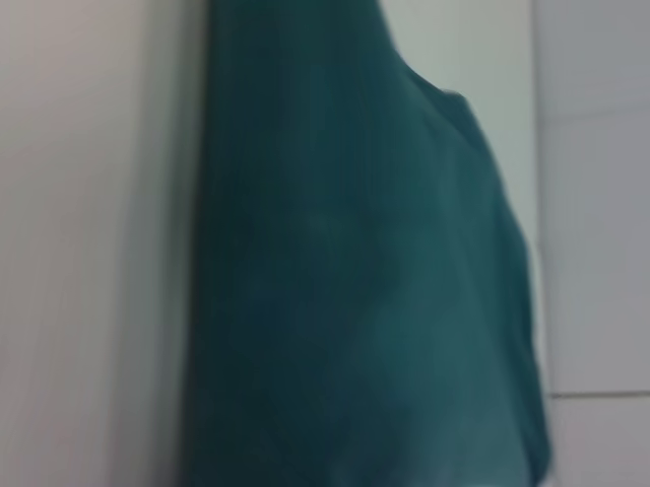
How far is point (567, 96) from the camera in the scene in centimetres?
85.1

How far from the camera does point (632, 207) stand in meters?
0.765

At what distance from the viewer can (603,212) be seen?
781mm

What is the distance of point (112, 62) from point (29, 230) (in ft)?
0.174

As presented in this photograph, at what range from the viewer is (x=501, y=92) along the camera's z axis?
67.6cm

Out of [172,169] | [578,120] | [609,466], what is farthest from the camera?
[578,120]

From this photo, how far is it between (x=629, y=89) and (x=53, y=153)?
0.831 metres

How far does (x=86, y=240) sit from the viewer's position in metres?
0.152

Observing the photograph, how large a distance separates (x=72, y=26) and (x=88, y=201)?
0.043 metres

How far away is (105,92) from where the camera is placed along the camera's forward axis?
16.2cm

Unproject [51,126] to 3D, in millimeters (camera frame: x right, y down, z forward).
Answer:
(-62, -28, 146)

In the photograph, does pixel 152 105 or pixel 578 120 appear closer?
pixel 152 105

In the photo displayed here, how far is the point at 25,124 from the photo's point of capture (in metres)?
0.139

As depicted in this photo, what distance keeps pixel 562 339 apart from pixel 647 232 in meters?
0.162

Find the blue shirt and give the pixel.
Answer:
(355,285)

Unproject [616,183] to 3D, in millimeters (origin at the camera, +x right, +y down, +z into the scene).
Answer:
(374, -81, 783)

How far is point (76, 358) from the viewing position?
14.8 cm

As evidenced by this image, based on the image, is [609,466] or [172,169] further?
[609,466]
